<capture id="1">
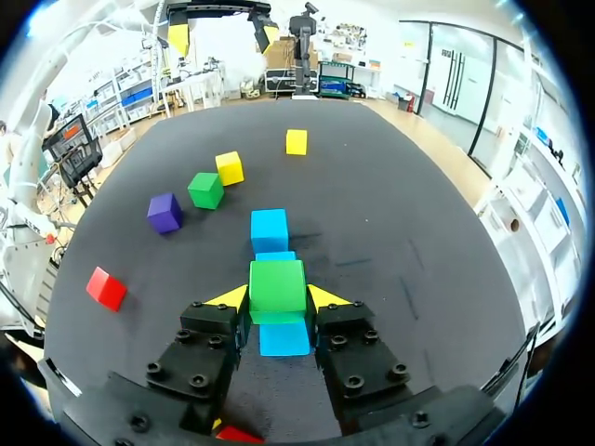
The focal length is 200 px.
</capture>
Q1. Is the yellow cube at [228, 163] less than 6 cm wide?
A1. Yes

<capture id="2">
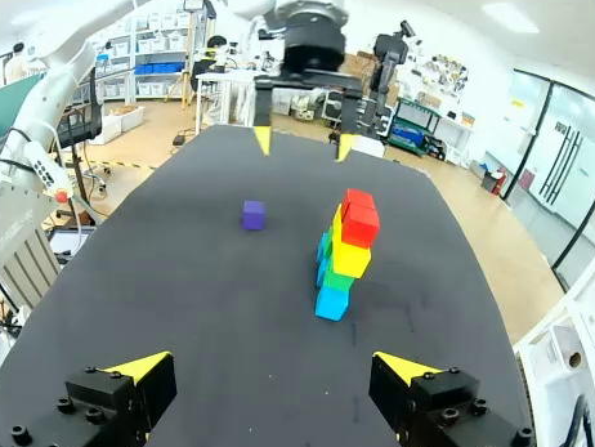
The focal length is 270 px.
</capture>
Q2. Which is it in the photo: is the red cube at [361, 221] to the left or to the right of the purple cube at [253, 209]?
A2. right

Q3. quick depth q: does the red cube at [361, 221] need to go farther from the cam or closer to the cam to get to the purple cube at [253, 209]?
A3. farther

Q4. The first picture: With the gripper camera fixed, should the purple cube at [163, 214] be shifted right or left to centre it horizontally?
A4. right

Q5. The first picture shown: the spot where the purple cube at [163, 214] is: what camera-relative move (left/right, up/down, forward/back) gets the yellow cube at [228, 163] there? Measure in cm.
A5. 5.5 to the left, 6.4 down and 5.4 back

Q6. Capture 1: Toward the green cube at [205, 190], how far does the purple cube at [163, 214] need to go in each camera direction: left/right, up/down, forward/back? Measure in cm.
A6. 4.1 to the right, 2.6 up and 1.9 forward

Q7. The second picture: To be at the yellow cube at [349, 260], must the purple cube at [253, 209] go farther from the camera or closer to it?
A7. closer

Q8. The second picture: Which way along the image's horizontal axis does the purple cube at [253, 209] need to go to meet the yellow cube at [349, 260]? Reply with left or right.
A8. right

